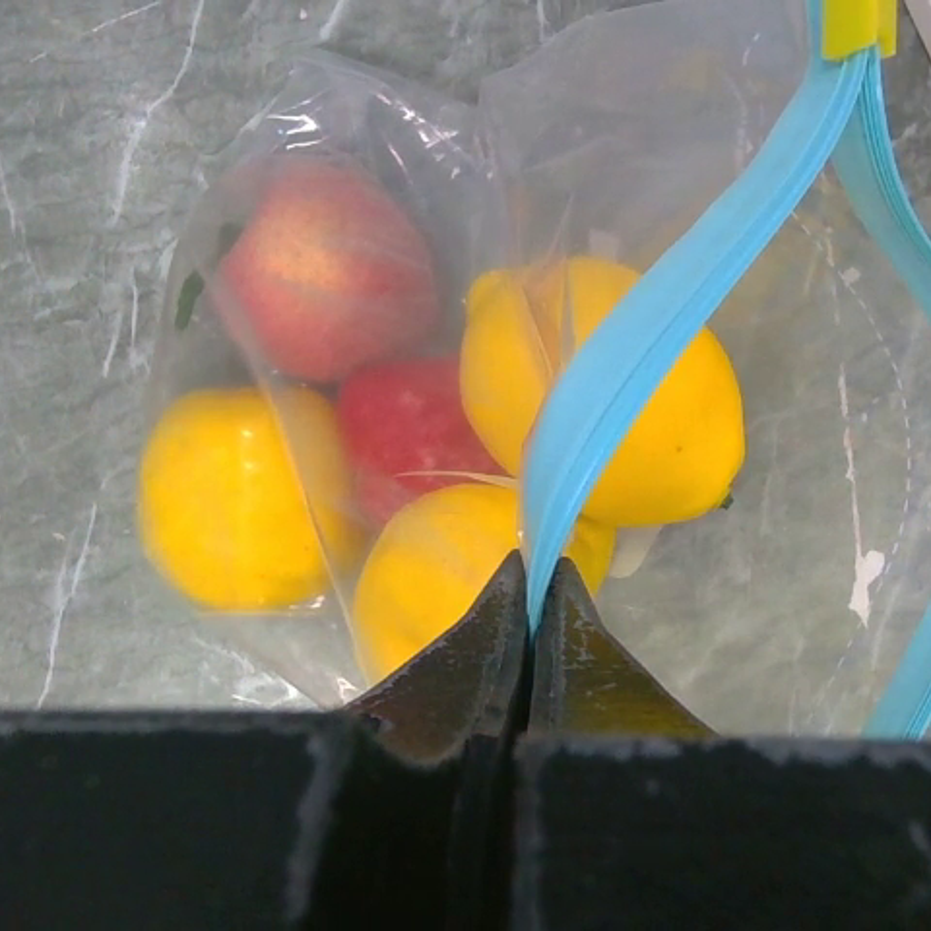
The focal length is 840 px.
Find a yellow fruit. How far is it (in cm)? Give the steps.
Pixel: (224, 522)
Edge pixels: (250, 388), (250, 609)
Apparent size = 609 − 388 = 221 px
Physical size ≈ 7.0 cm
Depth = focal length × physical size / apparent size = 840 × 7.0 / 221 = 26.6 cm
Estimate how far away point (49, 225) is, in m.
0.302
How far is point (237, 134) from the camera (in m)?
0.310
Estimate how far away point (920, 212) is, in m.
0.356
